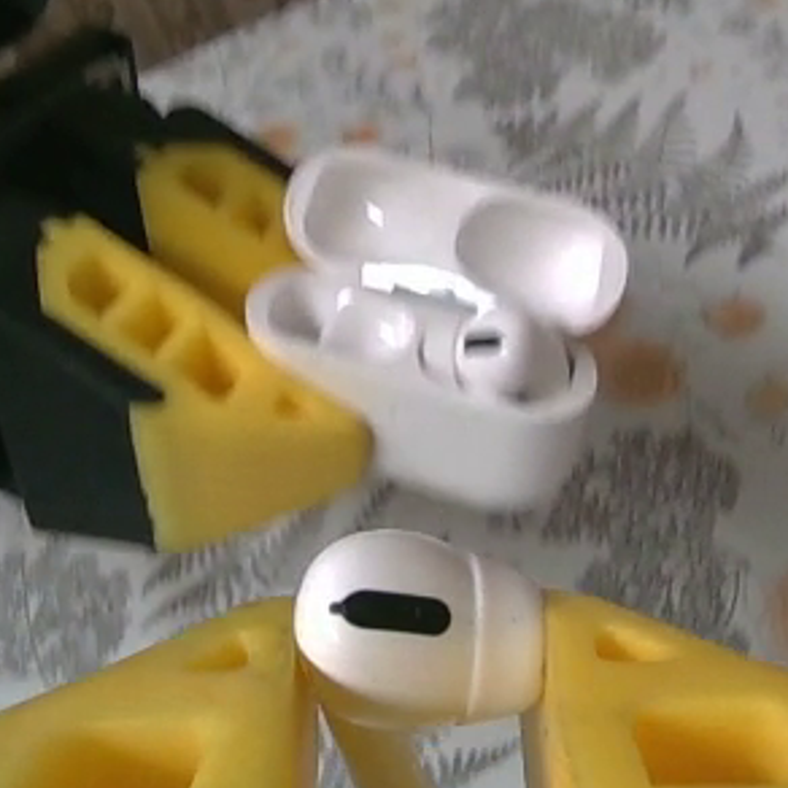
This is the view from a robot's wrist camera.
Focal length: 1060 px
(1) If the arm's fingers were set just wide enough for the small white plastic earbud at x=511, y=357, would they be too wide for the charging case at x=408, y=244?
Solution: No
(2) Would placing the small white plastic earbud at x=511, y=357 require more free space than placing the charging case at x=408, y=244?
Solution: No
